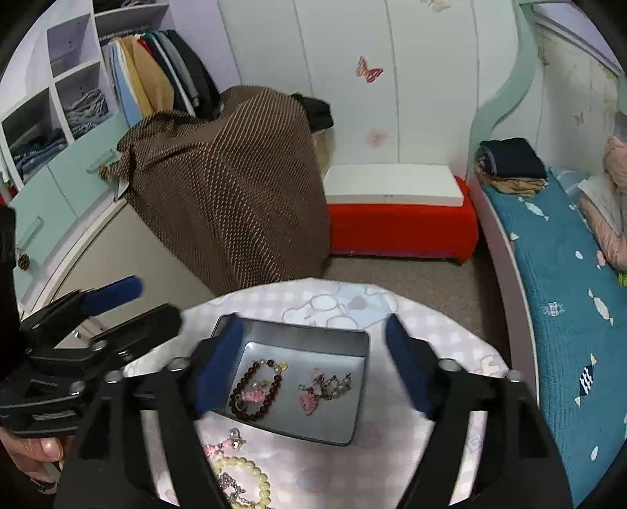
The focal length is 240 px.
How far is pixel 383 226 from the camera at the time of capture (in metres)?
1.019

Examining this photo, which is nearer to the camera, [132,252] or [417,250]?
[132,252]

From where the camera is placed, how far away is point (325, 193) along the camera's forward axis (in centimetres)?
103.7

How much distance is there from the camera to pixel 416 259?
1159mm

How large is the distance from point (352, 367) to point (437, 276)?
1.011 m

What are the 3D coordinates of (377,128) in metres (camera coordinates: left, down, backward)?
(-0.311, -0.612, -1.029)

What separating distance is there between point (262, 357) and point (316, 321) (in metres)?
0.075

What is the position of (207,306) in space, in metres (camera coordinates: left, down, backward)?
(0.152, 0.074, -0.319)

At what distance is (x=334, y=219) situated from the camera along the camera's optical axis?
41.49 inches

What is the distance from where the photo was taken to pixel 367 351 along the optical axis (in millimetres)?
183

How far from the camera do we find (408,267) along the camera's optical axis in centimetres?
113.9

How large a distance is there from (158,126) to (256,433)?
978 mm

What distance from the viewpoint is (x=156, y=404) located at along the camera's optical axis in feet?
0.162

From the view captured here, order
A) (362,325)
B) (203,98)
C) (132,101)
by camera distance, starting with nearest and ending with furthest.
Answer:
1. (362,325)
2. (132,101)
3. (203,98)

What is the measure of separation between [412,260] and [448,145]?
62.2cm

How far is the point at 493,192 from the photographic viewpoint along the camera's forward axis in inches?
30.74

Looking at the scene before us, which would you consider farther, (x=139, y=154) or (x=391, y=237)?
(x=391, y=237)
